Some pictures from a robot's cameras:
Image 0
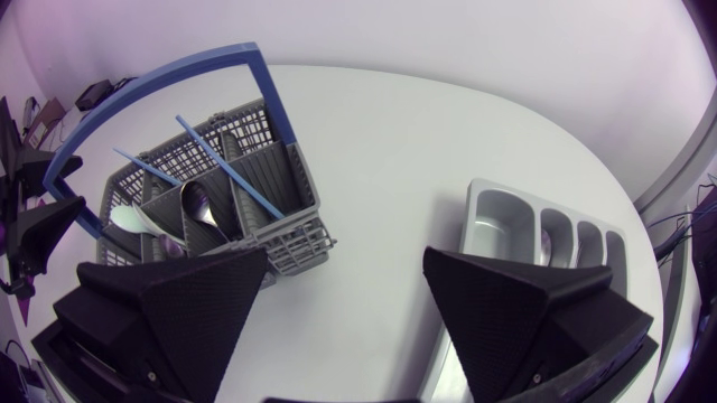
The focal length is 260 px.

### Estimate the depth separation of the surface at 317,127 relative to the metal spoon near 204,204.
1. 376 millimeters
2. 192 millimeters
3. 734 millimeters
2. 192 millimeters

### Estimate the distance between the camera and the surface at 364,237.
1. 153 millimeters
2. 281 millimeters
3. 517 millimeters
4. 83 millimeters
2. 281 millimeters

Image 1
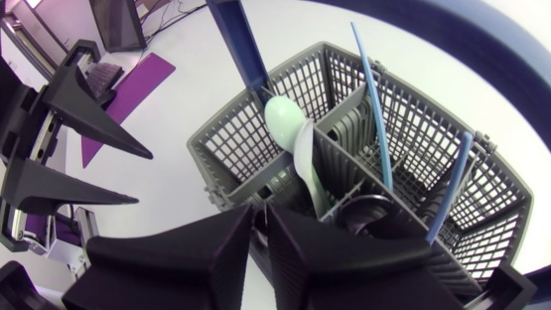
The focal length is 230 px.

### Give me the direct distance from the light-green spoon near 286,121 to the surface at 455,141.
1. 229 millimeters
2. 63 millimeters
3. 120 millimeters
3. 120 millimeters

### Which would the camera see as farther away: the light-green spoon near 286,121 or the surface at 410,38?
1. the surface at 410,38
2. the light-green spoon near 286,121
1. the surface at 410,38

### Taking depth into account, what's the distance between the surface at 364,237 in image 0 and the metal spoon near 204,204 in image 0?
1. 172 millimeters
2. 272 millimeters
1. 172 millimeters

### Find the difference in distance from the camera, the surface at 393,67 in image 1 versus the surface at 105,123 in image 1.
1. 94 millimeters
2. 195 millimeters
2. 195 millimeters

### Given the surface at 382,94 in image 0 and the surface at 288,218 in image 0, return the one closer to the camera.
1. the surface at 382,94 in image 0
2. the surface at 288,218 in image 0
2. the surface at 288,218 in image 0

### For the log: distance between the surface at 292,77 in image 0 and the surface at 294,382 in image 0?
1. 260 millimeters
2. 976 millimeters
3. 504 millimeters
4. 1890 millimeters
3. 504 millimeters

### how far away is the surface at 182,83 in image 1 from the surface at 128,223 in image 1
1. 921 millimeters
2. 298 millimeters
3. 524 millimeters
2. 298 millimeters

